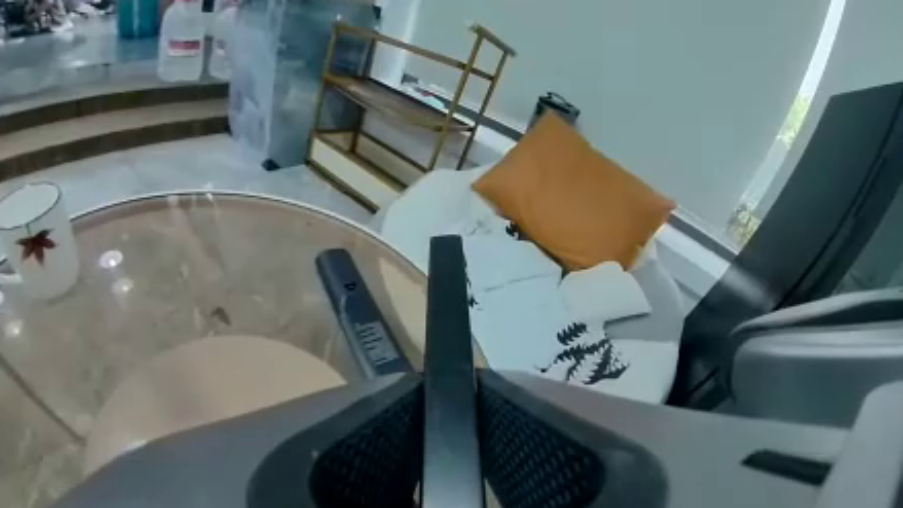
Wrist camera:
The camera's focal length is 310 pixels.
Longest visible extent of the orange cushion (centimeters)? Leave out the unit.
Answer:
50.1
How far into the scene is the orange cushion, counting from the camera (centimeters)? Leave out the unit.
Answer:
90.2
Please report the distance between the lens and the dark remote control. Measure in centimeters. Leave out the unit.
Answer:
27.7
Please give distance of the orange cushion at pixel (564, 192) from the dark remote control at pixel (377, 350). Measure in centimeters. Leave out the unit.
Answer:
78.8
